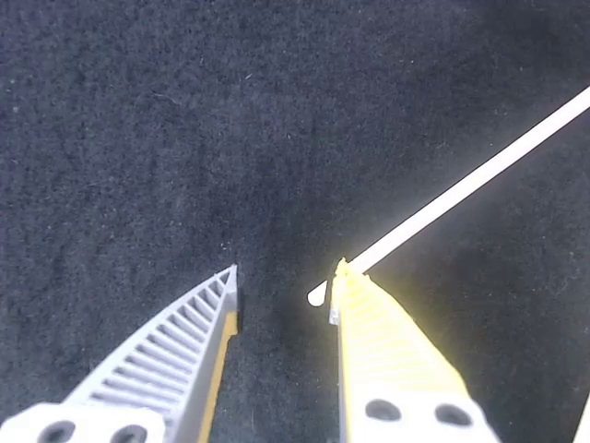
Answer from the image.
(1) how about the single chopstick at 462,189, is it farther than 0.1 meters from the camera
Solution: yes
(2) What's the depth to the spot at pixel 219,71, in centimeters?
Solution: approximately 15.1 centimeters
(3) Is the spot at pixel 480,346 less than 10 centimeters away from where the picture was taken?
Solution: no
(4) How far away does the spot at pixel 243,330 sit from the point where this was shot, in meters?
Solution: approximately 0.147 meters
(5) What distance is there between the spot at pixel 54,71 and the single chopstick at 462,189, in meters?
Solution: approximately 0.152 meters
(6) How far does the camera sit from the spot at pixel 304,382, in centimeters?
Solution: approximately 14.7 centimeters
